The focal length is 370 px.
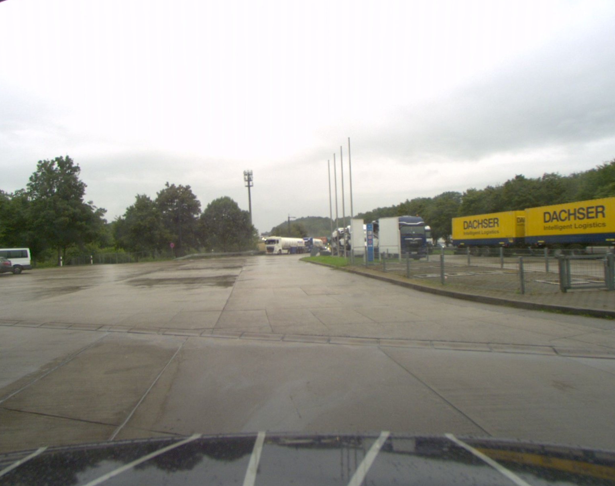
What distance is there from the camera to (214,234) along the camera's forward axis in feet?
213

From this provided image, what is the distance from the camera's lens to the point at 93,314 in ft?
29.1

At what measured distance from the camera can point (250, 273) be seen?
22226mm

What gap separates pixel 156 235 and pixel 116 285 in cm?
3925

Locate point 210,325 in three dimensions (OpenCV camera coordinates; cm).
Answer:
(-210, 173, 743)

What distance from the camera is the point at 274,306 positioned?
32.4 ft

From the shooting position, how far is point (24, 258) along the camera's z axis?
25.6m

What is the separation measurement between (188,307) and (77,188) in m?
39.9

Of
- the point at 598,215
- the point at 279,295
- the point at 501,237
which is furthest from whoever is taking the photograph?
the point at 501,237

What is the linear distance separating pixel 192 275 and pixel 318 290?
10.5 m

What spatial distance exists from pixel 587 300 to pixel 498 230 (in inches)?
1081

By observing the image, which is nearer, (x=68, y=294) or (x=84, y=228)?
(x=68, y=294)

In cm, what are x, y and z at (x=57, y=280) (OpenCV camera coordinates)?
(-1475, 218, 1963)

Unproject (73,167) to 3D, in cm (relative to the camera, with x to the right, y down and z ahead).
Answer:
(-2889, -928, 4155)

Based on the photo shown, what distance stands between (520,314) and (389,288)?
16.9ft

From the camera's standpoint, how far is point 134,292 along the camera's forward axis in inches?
529

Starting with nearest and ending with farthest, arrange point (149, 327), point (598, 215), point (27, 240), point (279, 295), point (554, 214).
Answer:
point (149, 327), point (279, 295), point (598, 215), point (554, 214), point (27, 240)

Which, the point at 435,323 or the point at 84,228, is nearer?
the point at 435,323

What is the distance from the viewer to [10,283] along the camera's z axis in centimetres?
1801

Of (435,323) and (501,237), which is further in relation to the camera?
(501,237)

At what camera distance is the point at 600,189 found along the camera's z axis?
43.6 metres

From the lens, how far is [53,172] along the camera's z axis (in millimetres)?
39019

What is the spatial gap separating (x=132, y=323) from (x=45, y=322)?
2.20 m
